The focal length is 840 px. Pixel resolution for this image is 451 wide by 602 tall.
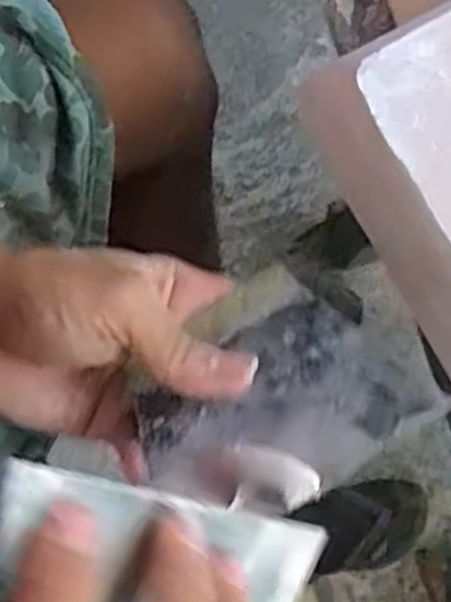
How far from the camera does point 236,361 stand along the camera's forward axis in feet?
1.12

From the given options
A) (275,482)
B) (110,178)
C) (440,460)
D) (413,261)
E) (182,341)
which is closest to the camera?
(275,482)

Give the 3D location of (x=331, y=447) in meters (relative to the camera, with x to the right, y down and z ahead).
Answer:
(0.039, 0.053, 0.311)

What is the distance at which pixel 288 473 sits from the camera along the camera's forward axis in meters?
0.30

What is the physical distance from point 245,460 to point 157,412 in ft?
0.16

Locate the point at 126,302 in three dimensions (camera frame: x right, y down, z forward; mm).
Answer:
(-38, 0, 324)

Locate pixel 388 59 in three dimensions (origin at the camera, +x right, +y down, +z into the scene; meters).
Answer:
(0.067, -0.100, 0.337)

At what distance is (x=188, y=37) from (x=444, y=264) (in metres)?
0.29

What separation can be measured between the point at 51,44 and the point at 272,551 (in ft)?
1.06

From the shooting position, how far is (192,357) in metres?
0.34

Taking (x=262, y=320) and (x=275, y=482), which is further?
(x=262, y=320)

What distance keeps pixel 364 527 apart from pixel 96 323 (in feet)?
2.93

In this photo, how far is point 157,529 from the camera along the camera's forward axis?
9.49 inches

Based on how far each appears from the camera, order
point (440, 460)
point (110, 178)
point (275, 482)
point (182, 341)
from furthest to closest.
1. point (440, 460)
2. point (110, 178)
3. point (182, 341)
4. point (275, 482)

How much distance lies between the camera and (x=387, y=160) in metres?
0.34

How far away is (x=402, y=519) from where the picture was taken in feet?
3.85

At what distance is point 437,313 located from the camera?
39.6 centimetres

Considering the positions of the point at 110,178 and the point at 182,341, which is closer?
the point at 182,341

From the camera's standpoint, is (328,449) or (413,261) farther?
(413,261)

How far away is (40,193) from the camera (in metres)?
0.48

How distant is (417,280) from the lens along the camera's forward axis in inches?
15.52

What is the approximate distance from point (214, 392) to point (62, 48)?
248 mm

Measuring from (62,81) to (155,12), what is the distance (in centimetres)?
11.2
